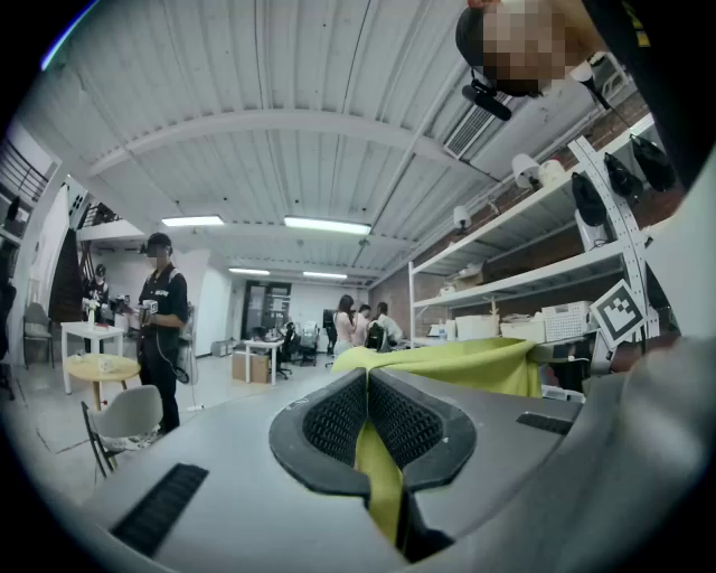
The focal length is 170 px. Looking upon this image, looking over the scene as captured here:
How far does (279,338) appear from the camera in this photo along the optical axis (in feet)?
11.618

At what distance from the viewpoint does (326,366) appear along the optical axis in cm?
427.9

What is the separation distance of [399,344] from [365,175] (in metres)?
2.459

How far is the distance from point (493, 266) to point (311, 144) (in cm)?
234.6

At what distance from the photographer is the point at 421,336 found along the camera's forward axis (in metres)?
2.934

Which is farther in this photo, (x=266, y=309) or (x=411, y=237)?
(x=266, y=309)

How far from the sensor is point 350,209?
2532mm

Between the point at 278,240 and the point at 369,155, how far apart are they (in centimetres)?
277.2

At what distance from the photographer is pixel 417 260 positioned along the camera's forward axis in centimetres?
333.8

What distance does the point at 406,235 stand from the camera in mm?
3285

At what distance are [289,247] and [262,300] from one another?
2763 millimetres

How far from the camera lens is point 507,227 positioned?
3.234ft

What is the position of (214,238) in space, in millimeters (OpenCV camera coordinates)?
(-3576, -1107, 3197)

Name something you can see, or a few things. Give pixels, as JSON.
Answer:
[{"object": "person", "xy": [162, 331]}]

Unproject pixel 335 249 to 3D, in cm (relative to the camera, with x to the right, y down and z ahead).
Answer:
(-69.9, -87.4, 399.1)

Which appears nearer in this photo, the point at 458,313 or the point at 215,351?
the point at 458,313

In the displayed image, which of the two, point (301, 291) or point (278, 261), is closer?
point (278, 261)

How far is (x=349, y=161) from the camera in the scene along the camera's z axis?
5.487 ft
